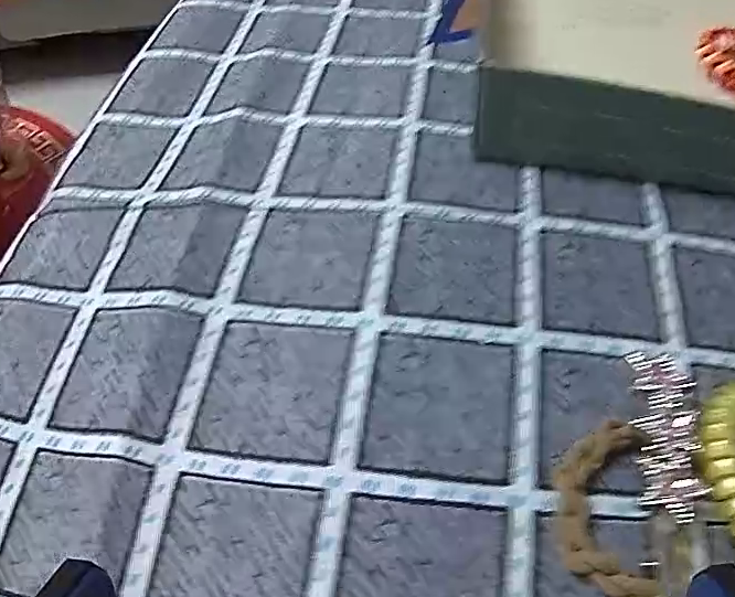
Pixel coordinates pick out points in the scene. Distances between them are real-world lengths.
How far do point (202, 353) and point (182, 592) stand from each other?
60mm

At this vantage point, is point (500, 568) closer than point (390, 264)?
Yes

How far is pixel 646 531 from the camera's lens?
0.130 meters

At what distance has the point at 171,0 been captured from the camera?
1099 millimetres

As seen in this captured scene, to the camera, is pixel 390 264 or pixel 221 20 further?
pixel 221 20

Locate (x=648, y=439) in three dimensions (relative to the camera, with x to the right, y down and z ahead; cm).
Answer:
(6.1, 3.0, 13.7)

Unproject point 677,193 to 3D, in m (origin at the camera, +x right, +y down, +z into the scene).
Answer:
(0.098, -0.035, 0.200)

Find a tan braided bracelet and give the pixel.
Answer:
(593, 533)

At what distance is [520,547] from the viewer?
0.130 m

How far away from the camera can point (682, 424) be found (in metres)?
0.137

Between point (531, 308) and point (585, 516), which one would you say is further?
point (531, 308)

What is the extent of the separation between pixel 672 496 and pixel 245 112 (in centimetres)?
18.3

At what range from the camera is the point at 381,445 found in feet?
0.481

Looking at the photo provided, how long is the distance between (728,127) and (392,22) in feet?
0.492

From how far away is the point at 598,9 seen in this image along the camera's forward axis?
0.282 m

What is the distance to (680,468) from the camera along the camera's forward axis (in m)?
0.129

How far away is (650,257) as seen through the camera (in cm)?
18.2
